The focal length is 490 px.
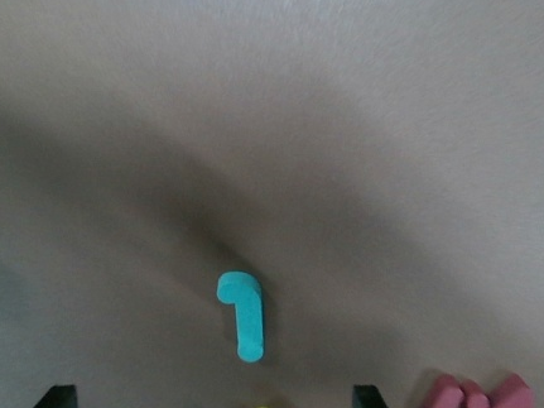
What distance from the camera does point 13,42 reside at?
146mm

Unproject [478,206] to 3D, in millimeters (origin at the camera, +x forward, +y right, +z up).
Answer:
(168, 70, -1)

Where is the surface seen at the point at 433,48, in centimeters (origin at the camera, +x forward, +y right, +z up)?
(15.1, 4.9, 4.7)

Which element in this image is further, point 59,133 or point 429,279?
point 429,279

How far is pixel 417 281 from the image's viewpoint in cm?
17.7

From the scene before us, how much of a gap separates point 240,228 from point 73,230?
58 mm

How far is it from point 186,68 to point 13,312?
11.0cm

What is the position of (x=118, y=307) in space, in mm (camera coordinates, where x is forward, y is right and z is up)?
(176, -57, -38)

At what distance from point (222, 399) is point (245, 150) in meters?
0.100

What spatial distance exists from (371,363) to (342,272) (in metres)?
0.041

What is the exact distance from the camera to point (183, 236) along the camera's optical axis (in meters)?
0.168

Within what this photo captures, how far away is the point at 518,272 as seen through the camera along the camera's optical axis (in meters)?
0.177

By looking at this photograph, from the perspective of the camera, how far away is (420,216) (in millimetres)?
169

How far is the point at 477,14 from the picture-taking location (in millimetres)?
149

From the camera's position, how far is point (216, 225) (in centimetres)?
16.7

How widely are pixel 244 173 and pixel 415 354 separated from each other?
95 millimetres

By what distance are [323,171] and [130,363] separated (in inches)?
4.08

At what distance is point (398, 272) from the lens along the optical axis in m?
0.175

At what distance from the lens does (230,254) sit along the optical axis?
171mm

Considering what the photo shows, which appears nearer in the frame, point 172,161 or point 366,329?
point 172,161

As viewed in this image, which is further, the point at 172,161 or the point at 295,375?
the point at 295,375
